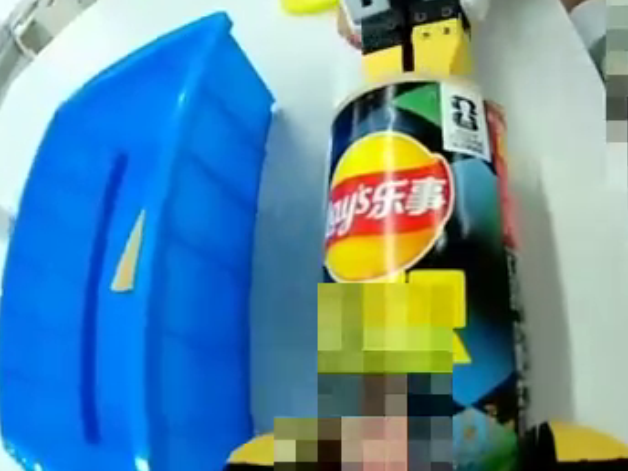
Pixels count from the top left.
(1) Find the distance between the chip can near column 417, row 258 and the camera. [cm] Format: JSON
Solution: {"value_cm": 8.9}
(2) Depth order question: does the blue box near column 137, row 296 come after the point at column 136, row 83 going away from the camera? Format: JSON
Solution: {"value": false}
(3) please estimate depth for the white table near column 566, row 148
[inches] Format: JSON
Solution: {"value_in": 5.8}
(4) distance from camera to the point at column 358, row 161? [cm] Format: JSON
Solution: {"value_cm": 10.7}
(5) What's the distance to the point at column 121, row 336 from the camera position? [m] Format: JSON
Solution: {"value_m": 0.220}
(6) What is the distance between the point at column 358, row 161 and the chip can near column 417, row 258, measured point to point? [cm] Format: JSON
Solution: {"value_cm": 3.4}
